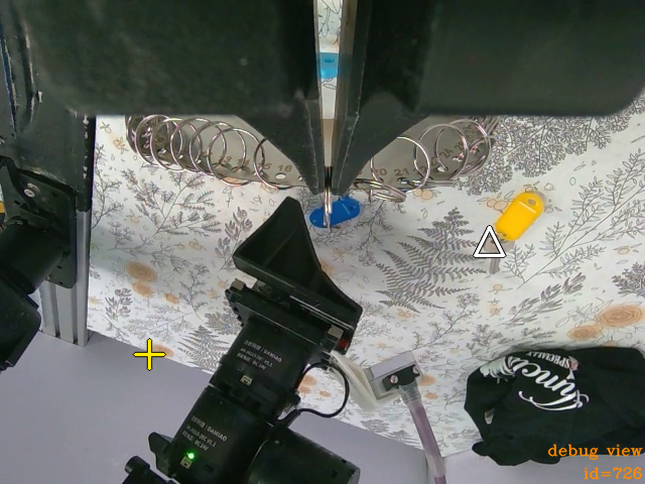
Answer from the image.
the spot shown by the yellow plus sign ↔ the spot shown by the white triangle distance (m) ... 0.623
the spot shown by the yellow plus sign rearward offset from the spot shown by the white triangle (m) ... 0.366
